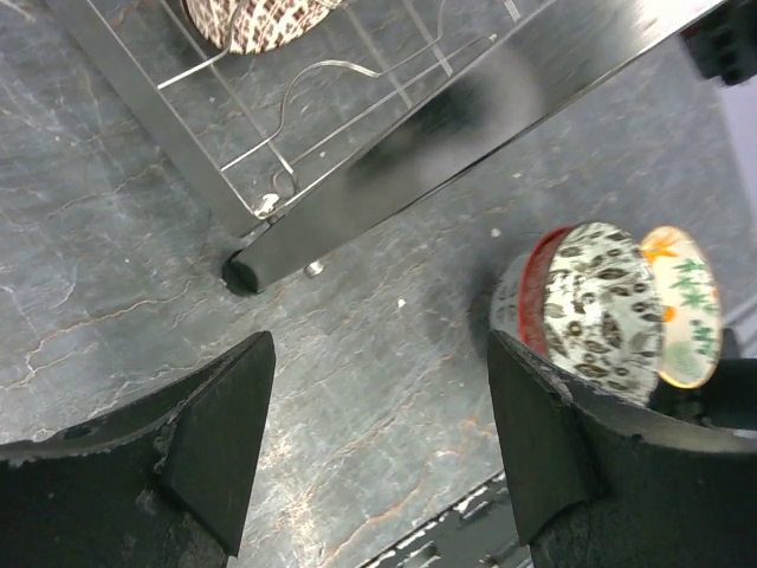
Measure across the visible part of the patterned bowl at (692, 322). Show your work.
True size ≈ 12.6 cm
Opposite edges: (673, 227), (696, 387)
Size in the image = sqrt((696 - 673)^2 + (387 - 227)^2) = 162 px
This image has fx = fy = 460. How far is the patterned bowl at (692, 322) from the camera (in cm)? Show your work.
Depth = focal length * true size / size in the image = 460 * 12.6 / 162 = 35.8 cm
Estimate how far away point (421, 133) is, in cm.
11.5
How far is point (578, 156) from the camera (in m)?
0.394
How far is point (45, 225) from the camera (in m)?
0.186
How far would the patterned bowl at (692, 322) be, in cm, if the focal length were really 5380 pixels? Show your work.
Depth = focal length * true size / size in the image = 5380 * 12.6 / 162 = 418.4 cm
